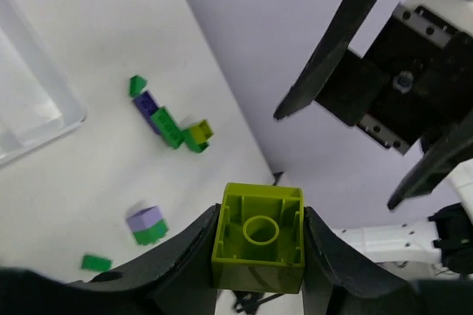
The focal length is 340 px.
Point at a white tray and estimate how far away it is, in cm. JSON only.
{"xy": [37, 107], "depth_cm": 37.1}
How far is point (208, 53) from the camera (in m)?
0.730
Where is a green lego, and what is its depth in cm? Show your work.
Pixel: (259, 247)
Opposite edges: (255, 292), (263, 185)
Size in the image = sqrt((263 - 255)**2 + (292 - 185)**2) = 107 px
Actual size ~ 4.0 cm
Depth = focal length * actual size / size in the image = 340 * 4.0 / 107 = 12.7 cm
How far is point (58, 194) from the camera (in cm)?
37.2
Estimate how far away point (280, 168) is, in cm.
90.2
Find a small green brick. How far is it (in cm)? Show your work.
Pixel: (162, 119)
Opposite edges: (157, 112), (179, 146)
Size in the image = sqrt((179 - 157)**2 + (146 - 112)**2) = 40 px
Actual size ~ 6.3 cm
Depth = focal length * actual size / size in the image = 340 * 6.3 / 40 = 53.5 cm
